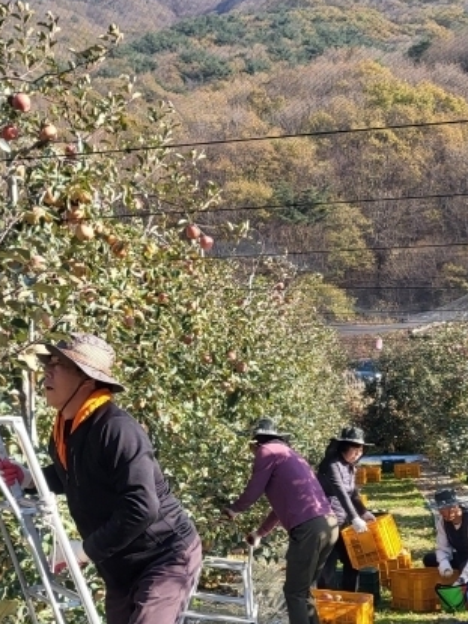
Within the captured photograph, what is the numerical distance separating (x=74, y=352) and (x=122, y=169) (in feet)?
8.88

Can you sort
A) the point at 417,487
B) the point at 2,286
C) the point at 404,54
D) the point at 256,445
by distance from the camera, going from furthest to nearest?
the point at 404,54 > the point at 417,487 > the point at 256,445 > the point at 2,286

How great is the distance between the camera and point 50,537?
330 cm

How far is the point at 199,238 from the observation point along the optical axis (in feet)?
21.7

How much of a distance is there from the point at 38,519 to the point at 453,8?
62461mm

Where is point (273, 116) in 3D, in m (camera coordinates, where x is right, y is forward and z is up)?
(1.68, 43.55, 8.64)

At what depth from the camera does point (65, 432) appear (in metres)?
3.06

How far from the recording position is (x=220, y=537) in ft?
22.4

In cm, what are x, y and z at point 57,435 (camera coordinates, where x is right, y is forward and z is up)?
(-59, 310, -41)

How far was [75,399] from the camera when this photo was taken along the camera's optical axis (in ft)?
9.97

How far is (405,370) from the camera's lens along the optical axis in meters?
22.9

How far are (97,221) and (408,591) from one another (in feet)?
13.3

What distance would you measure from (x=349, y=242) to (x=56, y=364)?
1330 inches

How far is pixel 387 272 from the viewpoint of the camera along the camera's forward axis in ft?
117

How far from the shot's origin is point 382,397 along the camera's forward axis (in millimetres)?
24020

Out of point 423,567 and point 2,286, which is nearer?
point 2,286

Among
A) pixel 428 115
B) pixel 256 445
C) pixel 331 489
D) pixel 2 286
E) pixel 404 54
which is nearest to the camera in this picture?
pixel 2 286

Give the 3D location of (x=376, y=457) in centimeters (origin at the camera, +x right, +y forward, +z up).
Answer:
(270, 1799, -279)

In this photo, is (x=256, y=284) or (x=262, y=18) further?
(x=262, y=18)

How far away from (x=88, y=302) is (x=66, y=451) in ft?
3.44

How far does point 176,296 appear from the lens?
21.1 feet

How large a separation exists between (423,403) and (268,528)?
49.1 feet

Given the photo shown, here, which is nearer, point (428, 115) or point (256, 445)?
point (256, 445)
